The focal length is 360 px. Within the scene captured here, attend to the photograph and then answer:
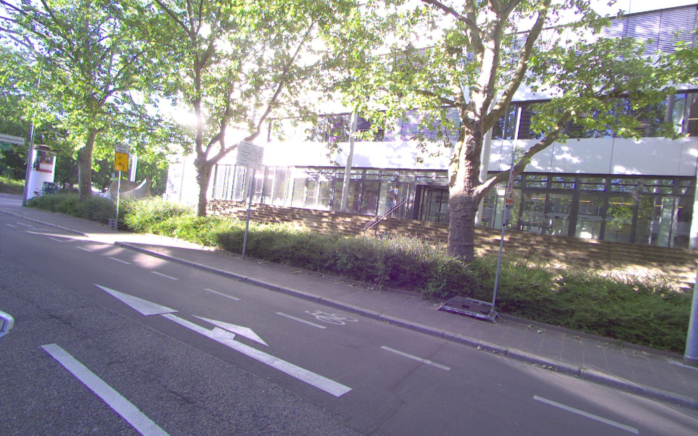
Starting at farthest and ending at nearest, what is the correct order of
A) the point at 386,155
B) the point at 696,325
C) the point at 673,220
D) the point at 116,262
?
1. the point at 386,155
2. the point at 673,220
3. the point at 116,262
4. the point at 696,325

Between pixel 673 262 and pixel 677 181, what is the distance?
643cm

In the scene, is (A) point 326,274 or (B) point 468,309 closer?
(B) point 468,309

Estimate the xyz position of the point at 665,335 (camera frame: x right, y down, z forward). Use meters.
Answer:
(5.48, 1.80, 6.24)

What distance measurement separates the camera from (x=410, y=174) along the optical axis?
23.3 meters

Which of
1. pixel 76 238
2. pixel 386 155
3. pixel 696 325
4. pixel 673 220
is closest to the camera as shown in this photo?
pixel 696 325

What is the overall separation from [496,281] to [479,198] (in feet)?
6.46

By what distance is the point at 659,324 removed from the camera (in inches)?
251

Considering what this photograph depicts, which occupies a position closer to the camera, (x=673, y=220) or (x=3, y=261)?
(x=3, y=261)

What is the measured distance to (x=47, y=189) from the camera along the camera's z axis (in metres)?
22.7

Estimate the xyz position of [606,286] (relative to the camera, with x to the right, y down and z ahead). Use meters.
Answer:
(5.63, 1.24, 7.90)

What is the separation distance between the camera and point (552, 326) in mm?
6960

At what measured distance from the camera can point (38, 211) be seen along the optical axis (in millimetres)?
20301

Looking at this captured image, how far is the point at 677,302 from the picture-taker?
7025mm

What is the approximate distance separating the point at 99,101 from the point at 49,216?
6.35 metres

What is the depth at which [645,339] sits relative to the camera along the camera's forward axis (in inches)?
249

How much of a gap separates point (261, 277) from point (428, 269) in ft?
13.4

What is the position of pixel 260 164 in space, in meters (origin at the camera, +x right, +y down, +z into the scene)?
(-2.86, -1.92, 11.33)

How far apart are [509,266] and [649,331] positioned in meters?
3.27

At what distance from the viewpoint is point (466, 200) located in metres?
8.56

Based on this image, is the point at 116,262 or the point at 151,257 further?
the point at 151,257

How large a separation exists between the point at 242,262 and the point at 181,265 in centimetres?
167

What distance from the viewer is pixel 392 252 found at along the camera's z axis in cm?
895
